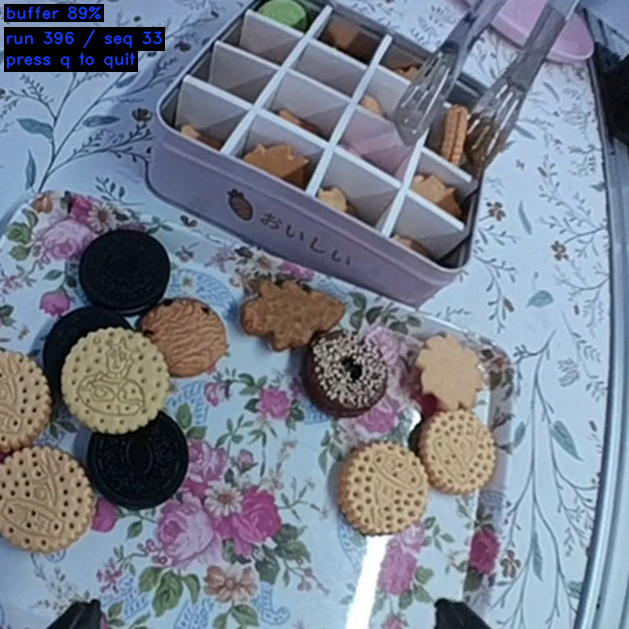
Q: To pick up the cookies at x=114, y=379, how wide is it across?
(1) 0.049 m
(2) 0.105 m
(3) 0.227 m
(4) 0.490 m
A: 1
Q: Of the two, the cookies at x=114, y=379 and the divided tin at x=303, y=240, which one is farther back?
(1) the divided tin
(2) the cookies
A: 1
